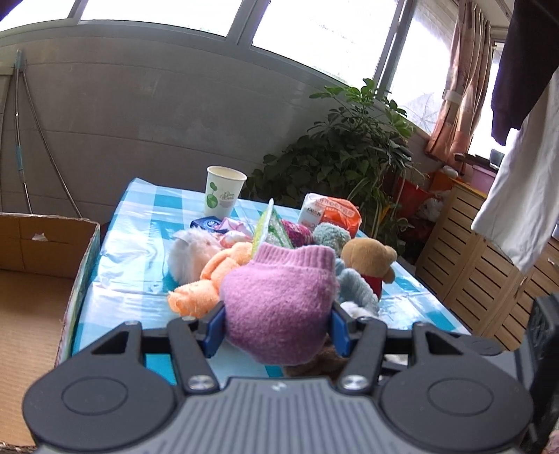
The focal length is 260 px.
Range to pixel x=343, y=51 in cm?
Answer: ~95.0 centimeters
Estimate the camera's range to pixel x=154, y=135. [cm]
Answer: ~86.4 centimeters
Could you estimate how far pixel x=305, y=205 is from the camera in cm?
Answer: ~53.2 centimeters
